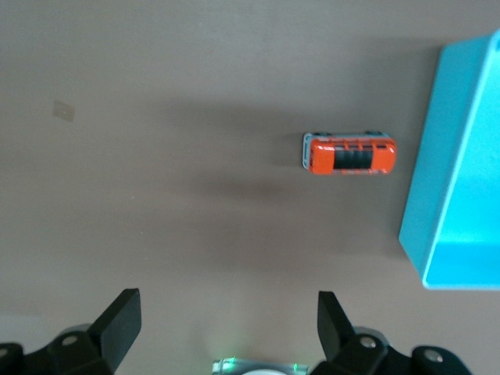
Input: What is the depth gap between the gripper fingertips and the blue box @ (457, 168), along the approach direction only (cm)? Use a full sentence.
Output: Moving straight along its axis, the tool tip reaches the level of the blue box @ (457, 168) after 16.2 cm.
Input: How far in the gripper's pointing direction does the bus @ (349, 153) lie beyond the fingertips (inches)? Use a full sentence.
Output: The along-axis distance from the fingertips to the bus @ (349, 153) works out to 9.1 in.
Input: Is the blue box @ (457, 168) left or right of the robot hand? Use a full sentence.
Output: With the gripper as reference, the blue box @ (457, 168) sits to the right.
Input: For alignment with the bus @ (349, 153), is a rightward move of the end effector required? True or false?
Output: True
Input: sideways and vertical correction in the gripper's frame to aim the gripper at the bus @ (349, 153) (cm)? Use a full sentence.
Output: To line the gripper up with the bus @ (349, 153) in its own frame, it should move 13.8 cm right and 7.8 cm up.
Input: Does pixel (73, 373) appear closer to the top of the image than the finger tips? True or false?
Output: False.
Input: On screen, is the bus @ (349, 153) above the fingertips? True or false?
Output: True.
